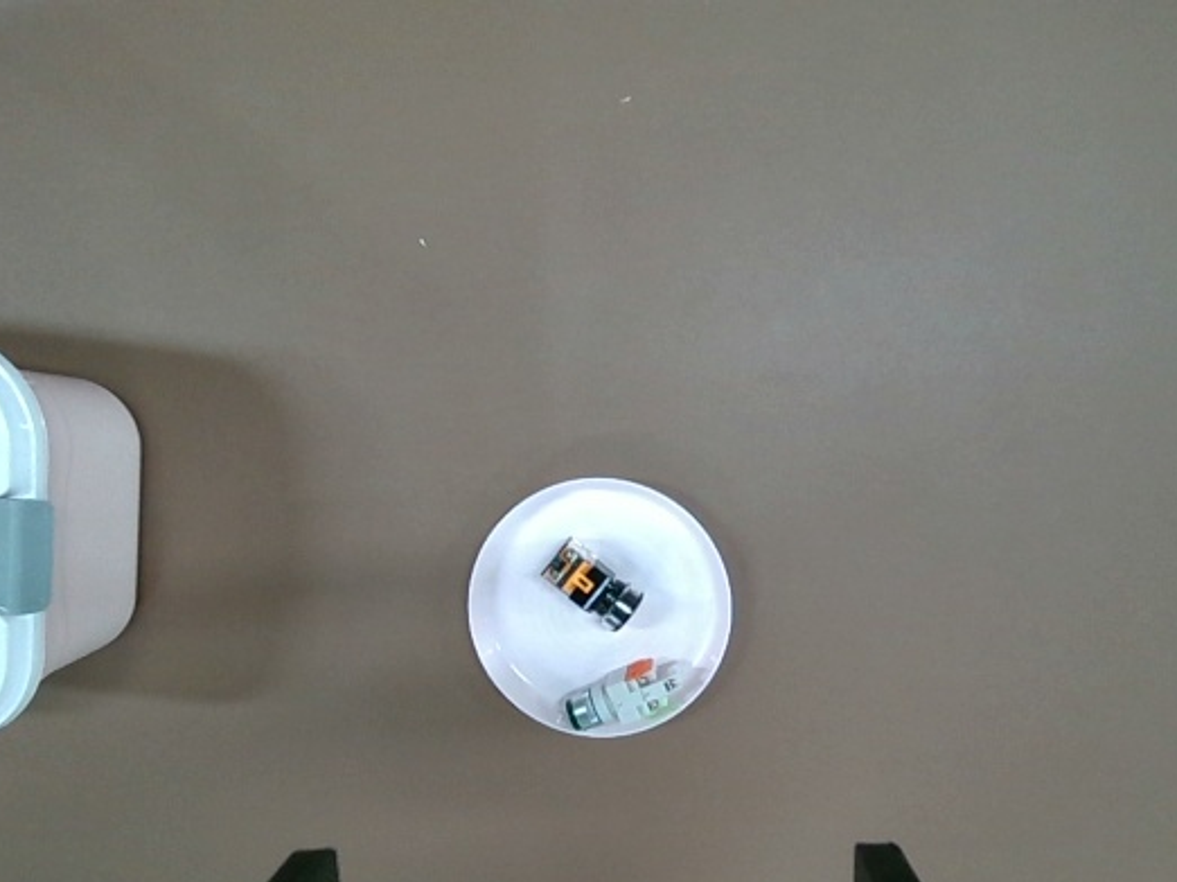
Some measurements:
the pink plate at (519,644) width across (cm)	18.7
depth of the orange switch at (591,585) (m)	0.593
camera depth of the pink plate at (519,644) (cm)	63.0
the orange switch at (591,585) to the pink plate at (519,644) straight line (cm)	8.0
